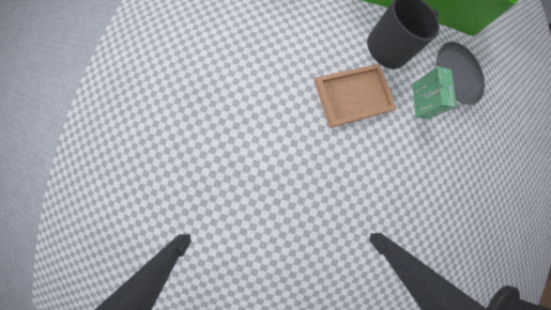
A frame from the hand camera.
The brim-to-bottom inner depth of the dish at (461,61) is 1.3 centimetres.
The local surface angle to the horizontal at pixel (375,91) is 0 degrees.
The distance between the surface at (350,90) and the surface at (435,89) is 10.9 centimetres.
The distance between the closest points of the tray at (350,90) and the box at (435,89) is 3.7 centimetres.
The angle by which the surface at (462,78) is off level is 0 degrees.
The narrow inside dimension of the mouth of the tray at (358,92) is 5.1 centimetres.
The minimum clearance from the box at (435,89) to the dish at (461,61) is 2.3 centimetres.
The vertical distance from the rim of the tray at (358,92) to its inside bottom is 0.8 centimetres.
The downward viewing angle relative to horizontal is 83 degrees.
